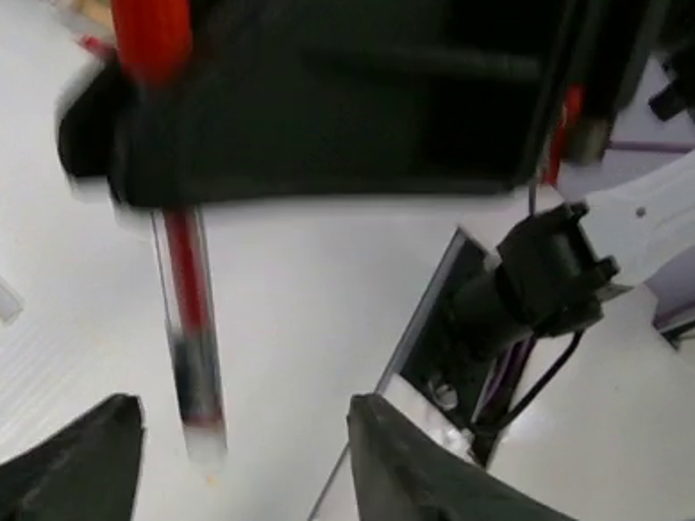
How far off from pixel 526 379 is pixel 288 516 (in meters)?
0.302

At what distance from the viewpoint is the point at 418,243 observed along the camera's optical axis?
2.110 ft

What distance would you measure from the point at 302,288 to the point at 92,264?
16.3 cm

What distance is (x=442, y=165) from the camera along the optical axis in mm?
137

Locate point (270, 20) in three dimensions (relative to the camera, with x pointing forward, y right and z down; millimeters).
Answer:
(105, -12, -35)

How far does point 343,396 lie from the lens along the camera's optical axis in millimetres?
496

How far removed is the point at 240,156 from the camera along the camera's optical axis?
109 millimetres

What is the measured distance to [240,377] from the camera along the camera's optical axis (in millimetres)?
447

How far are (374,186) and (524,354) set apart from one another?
1.820ft

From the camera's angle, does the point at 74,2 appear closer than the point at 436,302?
Yes

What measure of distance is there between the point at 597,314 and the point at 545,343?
0.185 metres

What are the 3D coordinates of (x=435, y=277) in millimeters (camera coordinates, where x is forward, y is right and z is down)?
(634, 76, 16)

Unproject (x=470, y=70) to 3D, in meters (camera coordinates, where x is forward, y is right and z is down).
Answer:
(0.132, 0.022, -0.034)

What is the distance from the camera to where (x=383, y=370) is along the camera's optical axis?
535mm

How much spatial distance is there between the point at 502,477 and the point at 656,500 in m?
0.683

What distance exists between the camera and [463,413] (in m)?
0.565

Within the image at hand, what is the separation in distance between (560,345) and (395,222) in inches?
8.52

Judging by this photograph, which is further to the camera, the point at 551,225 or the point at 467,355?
the point at 467,355

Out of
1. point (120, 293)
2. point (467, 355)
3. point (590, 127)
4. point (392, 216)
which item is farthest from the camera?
point (392, 216)

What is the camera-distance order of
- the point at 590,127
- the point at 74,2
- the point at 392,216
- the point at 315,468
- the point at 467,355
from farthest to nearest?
1. the point at 392,216
2. the point at 467,355
3. the point at 74,2
4. the point at 315,468
5. the point at 590,127

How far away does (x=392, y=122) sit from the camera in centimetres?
12.9

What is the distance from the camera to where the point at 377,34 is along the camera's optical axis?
0.395ft

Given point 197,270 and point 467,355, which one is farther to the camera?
point 467,355
